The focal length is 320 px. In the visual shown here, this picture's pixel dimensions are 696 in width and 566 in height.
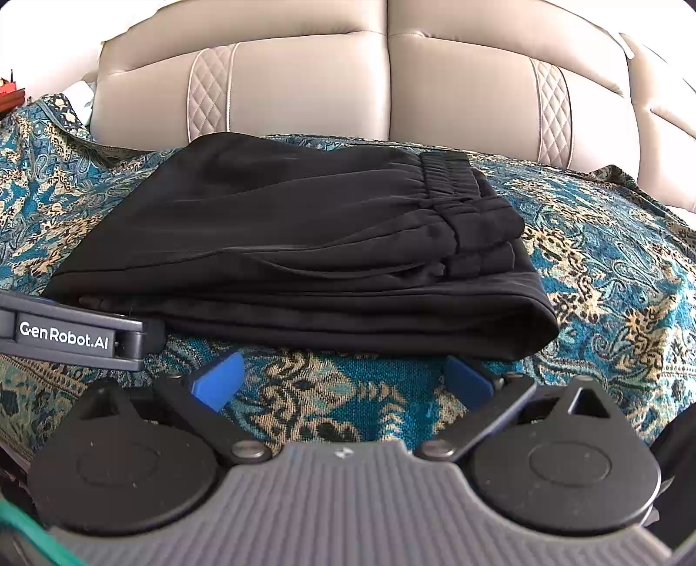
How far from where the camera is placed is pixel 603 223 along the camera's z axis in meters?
0.268

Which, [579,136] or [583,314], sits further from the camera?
[579,136]

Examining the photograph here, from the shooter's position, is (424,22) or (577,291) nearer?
(577,291)

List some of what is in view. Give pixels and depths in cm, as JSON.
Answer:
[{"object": "stretchy waistband", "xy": [448, 183], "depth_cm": 24.6}, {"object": "black pants", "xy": [296, 248], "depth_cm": 17.6}, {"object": "beige padded headboard", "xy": [391, 87], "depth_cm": 53.1}]

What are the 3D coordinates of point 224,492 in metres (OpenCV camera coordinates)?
(-0.020, 0.036, 0.044)

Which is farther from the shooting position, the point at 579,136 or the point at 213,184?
the point at 579,136

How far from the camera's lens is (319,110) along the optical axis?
20.73 inches

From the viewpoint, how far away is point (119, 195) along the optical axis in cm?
35.5

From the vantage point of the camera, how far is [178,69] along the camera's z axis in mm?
496

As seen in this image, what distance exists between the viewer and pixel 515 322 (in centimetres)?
15.6

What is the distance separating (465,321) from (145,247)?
0.206 metres

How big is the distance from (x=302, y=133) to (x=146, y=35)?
0.484m

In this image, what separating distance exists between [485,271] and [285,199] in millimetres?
147

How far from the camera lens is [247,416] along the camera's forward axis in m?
0.139

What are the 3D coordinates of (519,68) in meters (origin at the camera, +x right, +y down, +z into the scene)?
(0.343, -0.412, 0.473)

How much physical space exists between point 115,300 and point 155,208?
10.9 cm

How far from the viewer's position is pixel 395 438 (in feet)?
0.431

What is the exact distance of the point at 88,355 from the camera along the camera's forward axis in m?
0.111
